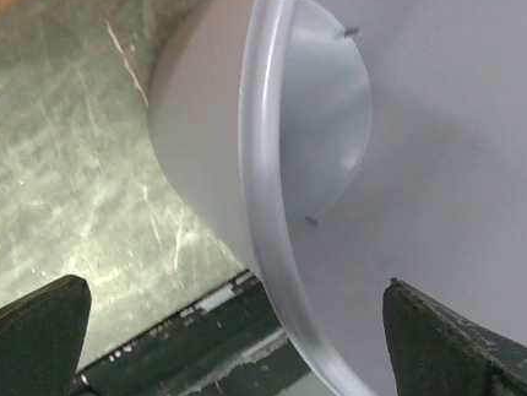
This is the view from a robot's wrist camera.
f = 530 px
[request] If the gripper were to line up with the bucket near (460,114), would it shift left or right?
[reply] right
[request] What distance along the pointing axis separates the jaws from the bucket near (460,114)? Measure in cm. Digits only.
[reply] 19.4
